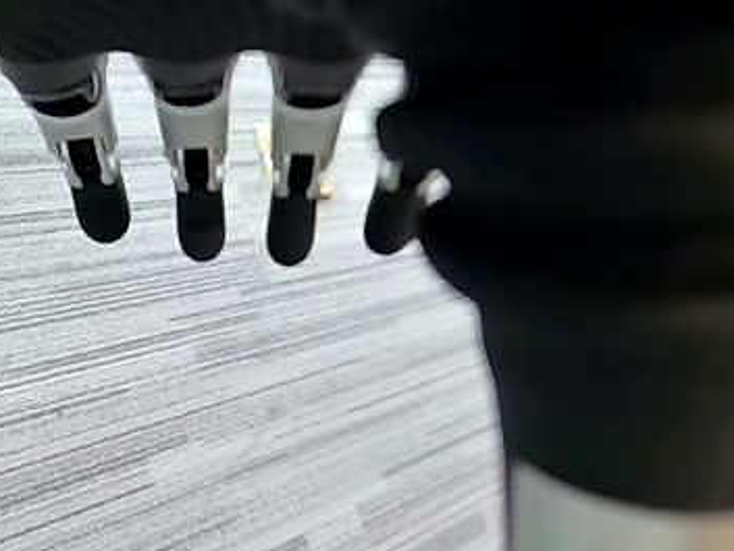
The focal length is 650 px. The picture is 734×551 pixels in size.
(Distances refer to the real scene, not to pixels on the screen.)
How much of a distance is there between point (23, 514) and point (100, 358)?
0.518ft

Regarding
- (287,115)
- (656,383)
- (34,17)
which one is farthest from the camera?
(287,115)

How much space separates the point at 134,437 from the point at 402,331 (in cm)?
39.6

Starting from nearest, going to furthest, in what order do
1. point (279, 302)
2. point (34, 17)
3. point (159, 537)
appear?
1. point (34, 17)
2. point (159, 537)
3. point (279, 302)

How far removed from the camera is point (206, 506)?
626 mm

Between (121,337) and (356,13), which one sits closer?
(356,13)

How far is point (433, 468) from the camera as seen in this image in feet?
2.739

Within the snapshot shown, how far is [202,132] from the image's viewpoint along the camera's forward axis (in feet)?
0.518

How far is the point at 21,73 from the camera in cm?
10.5

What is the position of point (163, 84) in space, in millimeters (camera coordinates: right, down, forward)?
(-42, -39, 137)

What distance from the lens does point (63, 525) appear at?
1.767 feet

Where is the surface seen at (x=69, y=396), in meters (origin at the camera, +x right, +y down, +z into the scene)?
(-0.279, 0.112, 0.579)

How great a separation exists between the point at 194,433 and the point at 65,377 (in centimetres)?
14.0

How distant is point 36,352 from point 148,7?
57.6cm

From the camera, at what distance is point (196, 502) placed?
0.619m

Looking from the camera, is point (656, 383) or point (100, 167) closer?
point (656, 383)

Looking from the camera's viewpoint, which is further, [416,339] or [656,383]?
[416,339]

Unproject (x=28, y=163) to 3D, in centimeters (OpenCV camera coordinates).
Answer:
(-33.4, -11.1, 63.0)

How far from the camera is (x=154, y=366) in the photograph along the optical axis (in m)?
0.639

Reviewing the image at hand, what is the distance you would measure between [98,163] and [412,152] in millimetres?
106

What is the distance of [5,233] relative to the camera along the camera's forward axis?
59.2 centimetres

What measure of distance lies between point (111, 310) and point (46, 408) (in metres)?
0.116

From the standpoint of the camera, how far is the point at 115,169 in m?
0.155
